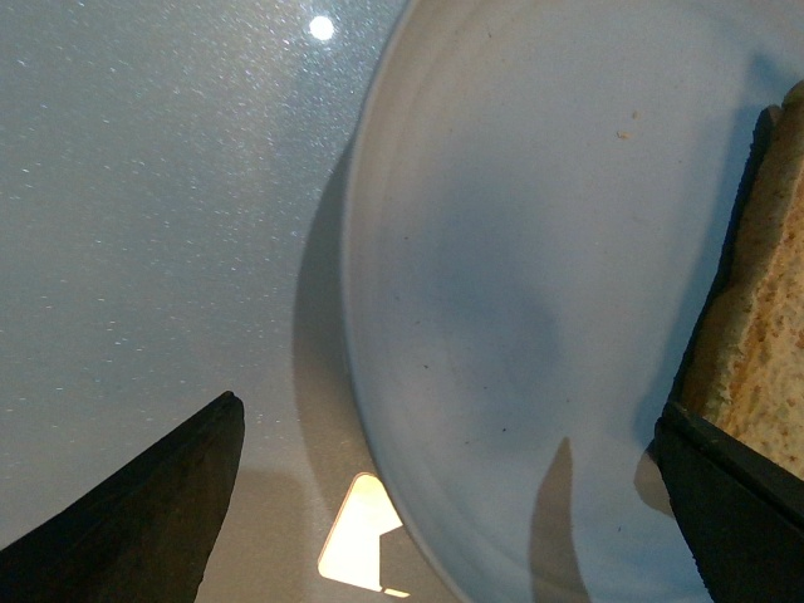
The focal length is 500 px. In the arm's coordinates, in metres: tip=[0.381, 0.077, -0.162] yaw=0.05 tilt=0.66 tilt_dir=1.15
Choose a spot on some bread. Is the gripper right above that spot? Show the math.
Bread: pixel (754, 351)
Spot straight below the gripper: (420, 405)
Error right in the image: about 0.079 m
Error up in the image: about 0.013 m
Image right, in the arm's axes = (cos(yaw), sin(yaw)) = (cos(0.05), sin(0.05)) = (0.999, 0.050)
Image up, in the arm's axes = (-sin(yaw), cos(yaw)) = (-0.050, 0.999)
Move = error right * image right + error up * image up = 0.079 * (0.999, 0.050) + 0.013 * (-0.050, 0.999) = (0.078, 0.017) m
Target = tip + move = (0.381, 0.077) + (0.078, 0.017) = (0.459, 0.094) m
Length of the move = sqrt(0.078^2 + 0.017^2) = 0.080 m
Lined up (within 0.02 m)? 0.080 >= 0.02, so no
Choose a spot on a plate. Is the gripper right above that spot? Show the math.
Plate: pixel (504, 251)
Spot straight below the gripper: (420, 405)
Error right in the image: about 0.021 m
Error up in the image: about 0.036 m
Image right, in the arm's axes = (cos(yaw), sin(yaw)) = (cos(0.05), sin(0.05)) = (0.999, 0.050)
Image up, in the arm's axes = (-sin(yaw), cos(yaw)) = (-0.050, 0.999)
Move = error right * image right + error up * image up = 0.021 * (0.999, 0.050) + 0.036 * (-0.050, 0.999) = (0.019, 0.037) m
Target = tip + move = (0.381, 0.077) + (0.019, 0.037) = (0.400, 0.114) m
Length of the move = sqrt(0.019^2 + 0.037^2) = 0.042 m
Lined up (within 0.02 m)? 0.042 >= 0.02, so no
